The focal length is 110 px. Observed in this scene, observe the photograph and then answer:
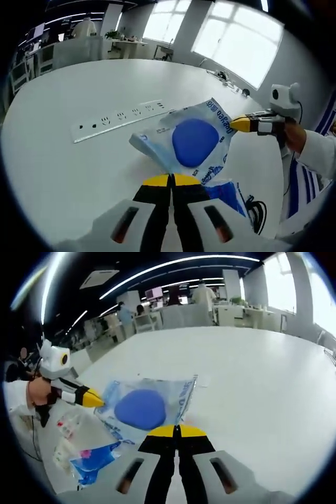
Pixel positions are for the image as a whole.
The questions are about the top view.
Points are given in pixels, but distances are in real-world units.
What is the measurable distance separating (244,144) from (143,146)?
0.36 meters

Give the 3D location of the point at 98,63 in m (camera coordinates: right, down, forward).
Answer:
(-0.428, -0.363, 0.468)

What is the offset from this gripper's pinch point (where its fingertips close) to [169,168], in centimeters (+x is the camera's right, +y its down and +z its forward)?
(0.0, 0.2, 0.2)

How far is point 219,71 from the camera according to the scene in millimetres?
1426

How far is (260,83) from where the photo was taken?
58.08 inches

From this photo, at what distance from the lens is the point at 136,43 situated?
229.2 cm

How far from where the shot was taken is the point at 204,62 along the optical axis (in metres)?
2.10

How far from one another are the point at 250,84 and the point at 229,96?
150.9cm

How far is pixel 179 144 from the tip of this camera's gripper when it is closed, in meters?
0.04

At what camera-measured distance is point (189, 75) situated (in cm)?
76.6

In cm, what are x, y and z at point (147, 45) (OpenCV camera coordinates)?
(-68.9, -227.0, 250.5)

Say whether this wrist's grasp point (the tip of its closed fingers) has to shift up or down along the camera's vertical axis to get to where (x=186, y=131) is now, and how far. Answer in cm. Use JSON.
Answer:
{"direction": "up", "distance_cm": 4.0}

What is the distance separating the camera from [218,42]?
1.71 metres

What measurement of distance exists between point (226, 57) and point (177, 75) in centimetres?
191.5

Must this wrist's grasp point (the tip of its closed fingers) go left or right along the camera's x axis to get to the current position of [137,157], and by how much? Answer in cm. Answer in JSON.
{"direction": "left", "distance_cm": 5.9}

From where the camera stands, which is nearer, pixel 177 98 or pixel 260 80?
pixel 177 98

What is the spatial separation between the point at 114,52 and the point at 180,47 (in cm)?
313.2

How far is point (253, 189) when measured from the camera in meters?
0.20

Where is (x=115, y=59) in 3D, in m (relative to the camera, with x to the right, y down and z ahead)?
(-0.375, -0.430, 0.569)

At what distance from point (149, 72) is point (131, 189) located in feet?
1.76

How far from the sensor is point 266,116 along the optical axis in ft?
0.61

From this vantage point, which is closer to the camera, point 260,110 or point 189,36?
point 260,110

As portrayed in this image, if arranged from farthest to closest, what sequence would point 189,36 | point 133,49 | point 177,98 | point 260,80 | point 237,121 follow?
point 133,49 → point 189,36 → point 260,80 → point 177,98 → point 237,121

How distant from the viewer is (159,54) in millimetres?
2587

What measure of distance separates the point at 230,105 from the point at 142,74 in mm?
509

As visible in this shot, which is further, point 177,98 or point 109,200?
point 177,98

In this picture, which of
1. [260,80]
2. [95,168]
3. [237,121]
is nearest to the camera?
[95,168]
